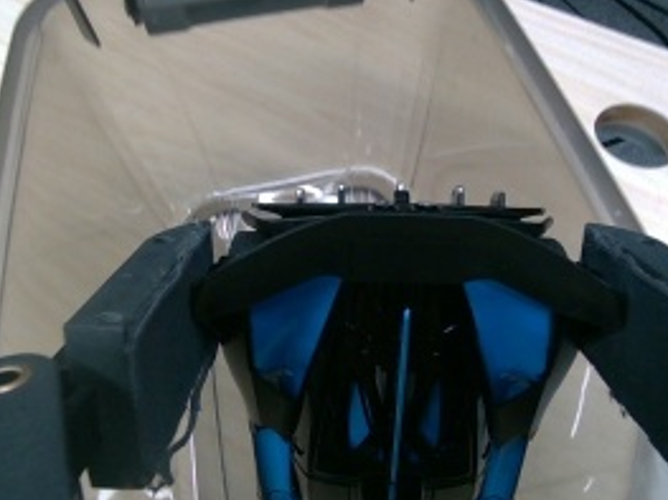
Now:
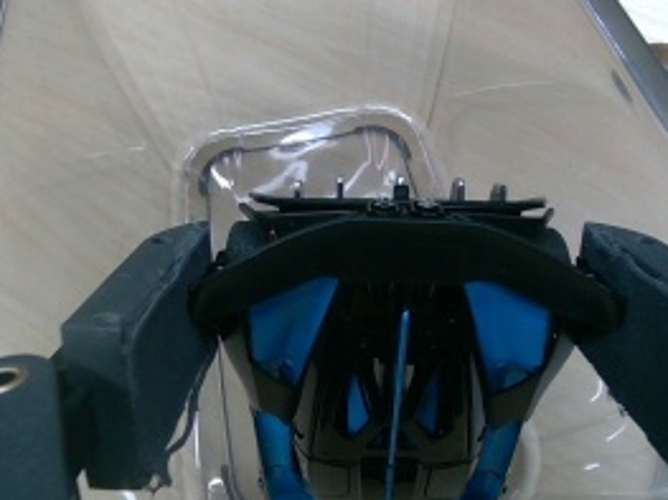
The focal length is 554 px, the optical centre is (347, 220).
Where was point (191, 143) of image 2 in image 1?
[188, 205]
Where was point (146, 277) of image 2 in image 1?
on the gripper
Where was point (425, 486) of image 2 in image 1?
moved
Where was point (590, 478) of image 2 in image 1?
out of view
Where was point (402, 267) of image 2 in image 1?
on the gripper
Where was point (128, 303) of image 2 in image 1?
on the gripper
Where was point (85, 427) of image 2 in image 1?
on the gripper
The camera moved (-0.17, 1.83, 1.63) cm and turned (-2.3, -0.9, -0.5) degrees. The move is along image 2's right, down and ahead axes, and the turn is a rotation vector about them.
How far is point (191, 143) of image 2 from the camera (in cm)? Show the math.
Match in image 1: (188, 205)
Lens distortion: small
With the camera's turn undone = (188, 205) rotated by (2.3, 0.9, 0.5) degrees = (197, 181)
Shift in y = 181 - 143 = 38 px
Pixels from centre = 181 - 220 = -39 px
Depth = (focal length * move down - pixels from centre * move ahead) / shift = (554 * 1.83 - (-39) * 1.63) / 38 = (1013.82 - (-63.57)) / 38 = 1077.39 / 38 = 28.4 cm
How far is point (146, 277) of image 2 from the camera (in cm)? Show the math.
Match in image 1: it moves with the camera, so can't triangulate
Depth ≈ 7.7 cm
